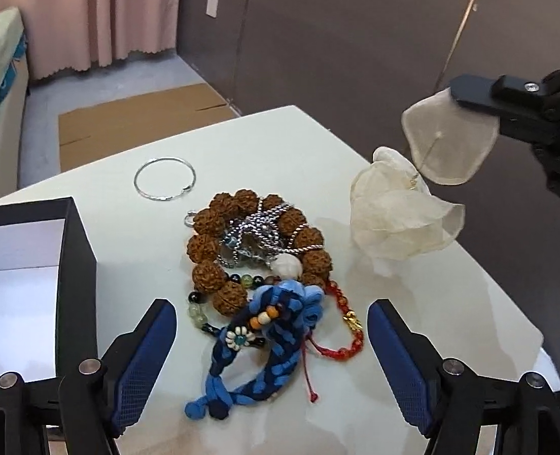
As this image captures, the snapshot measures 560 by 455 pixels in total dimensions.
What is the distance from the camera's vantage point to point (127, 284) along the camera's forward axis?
0.17 m

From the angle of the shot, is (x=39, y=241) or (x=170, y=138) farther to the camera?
(x=170, y=138)

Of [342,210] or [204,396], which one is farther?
[342,210]

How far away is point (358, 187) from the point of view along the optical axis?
17.0 centimetres

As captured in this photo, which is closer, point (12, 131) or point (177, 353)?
point (177, 353)

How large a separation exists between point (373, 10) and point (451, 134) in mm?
609

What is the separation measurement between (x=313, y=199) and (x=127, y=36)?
1501 mm

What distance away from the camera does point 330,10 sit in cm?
62.6

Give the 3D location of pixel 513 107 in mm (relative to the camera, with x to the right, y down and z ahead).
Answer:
(97, -48, 95)

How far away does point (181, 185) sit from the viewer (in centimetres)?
23.4

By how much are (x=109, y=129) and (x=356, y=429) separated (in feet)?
3.72

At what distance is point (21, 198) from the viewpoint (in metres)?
0.19

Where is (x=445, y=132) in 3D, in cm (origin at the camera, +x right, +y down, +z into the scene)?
(7.5, -4.2, 12.2)

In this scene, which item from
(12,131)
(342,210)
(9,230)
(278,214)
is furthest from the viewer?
(12,131)

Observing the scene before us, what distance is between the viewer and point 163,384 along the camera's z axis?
0.460 feet

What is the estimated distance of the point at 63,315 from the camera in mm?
101

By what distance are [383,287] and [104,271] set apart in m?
0.19

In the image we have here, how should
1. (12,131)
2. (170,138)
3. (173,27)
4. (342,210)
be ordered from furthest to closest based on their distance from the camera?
(173,27) → (12,131) → (170,138) → (342,210)

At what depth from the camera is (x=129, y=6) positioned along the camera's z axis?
41.65 inches

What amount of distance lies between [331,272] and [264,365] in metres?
0.08

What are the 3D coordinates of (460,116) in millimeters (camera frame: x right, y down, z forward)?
(80, -48, 114)

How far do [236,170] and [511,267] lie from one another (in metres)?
0.55

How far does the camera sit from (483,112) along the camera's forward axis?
106 millimetres
